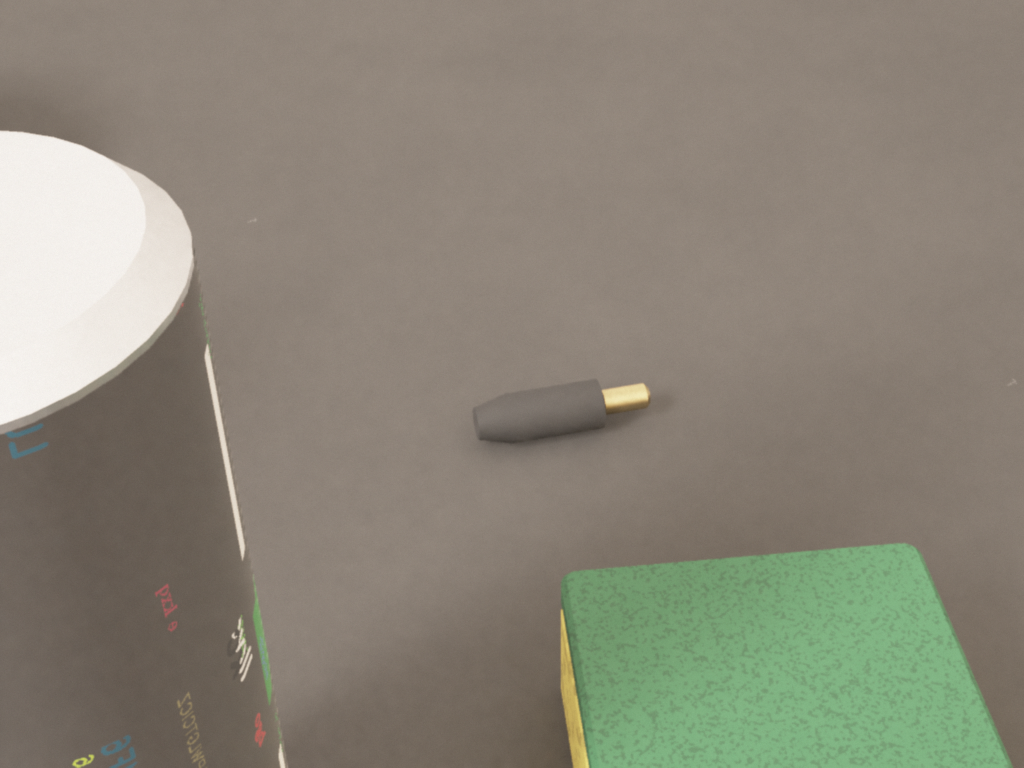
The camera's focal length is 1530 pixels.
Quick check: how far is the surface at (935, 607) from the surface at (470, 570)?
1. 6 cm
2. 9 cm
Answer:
2
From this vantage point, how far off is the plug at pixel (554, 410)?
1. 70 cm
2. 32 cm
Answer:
2
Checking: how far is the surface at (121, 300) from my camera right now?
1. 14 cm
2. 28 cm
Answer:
1
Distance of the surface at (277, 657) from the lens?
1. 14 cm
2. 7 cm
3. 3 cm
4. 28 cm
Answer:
4
